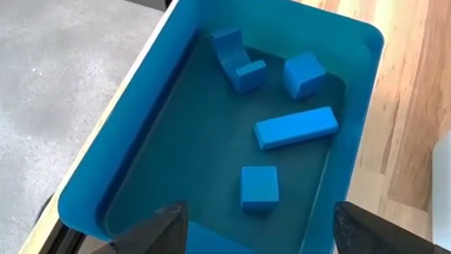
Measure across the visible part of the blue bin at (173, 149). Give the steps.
True size ≈ 19.2 cm
Opposite edges: (126, 88), (349, 178)
Apparent size = sqrt((349 - 126)^2 + (178 - 88)^2) = 240 px
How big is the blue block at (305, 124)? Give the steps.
True size ≈ 7.6 cm
Opposite edges: (257, 136), (335, 118)
Apparent size = sqrt((335 - 257)^2 + (136 - 118)^2) = 80 px
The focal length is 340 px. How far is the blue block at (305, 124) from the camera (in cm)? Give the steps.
Distance from the camera = focal length * true size / apparent size = 340 * 7.6 / 80 = 32.3 cm
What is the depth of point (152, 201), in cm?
29.6
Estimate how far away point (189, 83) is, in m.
0.345
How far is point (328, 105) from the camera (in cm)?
34.2
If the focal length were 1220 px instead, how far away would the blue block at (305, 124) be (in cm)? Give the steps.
Distance from the camera = focal length * true size / apparent size = 1220 * 7.6 / 80 = 115.9 cm
